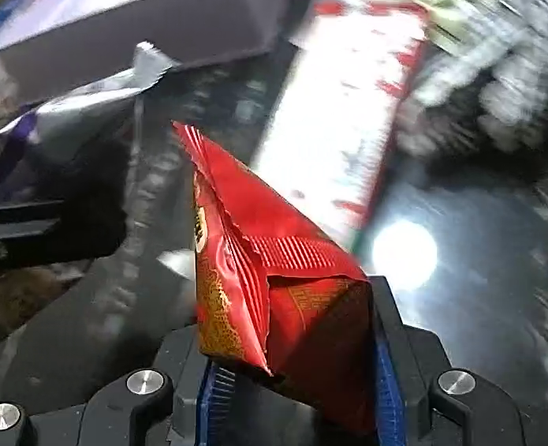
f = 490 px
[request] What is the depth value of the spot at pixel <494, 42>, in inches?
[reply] 6.1 in
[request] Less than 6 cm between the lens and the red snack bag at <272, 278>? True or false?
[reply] false
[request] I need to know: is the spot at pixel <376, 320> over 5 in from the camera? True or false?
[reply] false
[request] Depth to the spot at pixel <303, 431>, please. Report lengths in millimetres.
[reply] 147 mm
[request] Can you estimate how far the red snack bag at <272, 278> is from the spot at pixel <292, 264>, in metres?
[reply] 0.006 m
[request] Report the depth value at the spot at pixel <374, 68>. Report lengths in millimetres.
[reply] 200 mm
